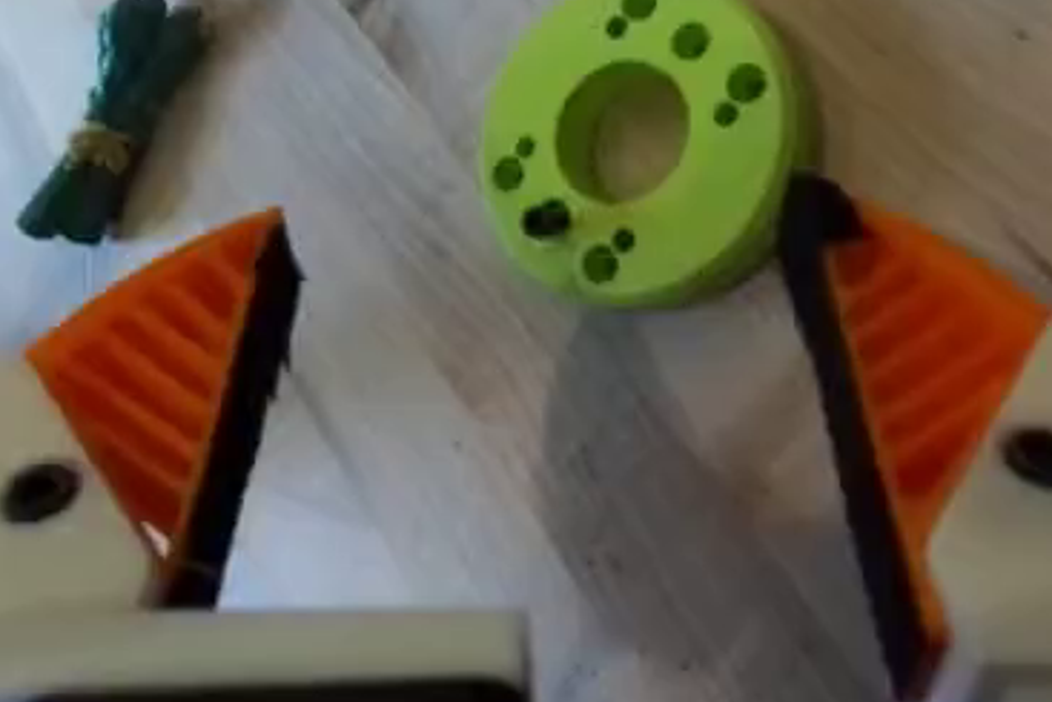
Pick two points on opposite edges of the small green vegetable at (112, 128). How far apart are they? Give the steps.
Actual size ≈ 9.6 cm
Opposite edges: (64, 238), (166, 5)
Size in the image = √((166 − 64)² + (238 − 5)²) = 254 px
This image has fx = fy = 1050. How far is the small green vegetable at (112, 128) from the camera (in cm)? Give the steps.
Depth = focal length × actual size / size in the image = 1050 × 9.6 / 254 = 39.7 cm
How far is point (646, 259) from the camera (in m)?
0.27
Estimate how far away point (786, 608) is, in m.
0.25
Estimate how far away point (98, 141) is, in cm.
39.0
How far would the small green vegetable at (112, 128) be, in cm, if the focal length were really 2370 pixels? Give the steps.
Depth = focal length × actual size / size in the image = 2370 × 9.6 / 254 = 89.6 cm
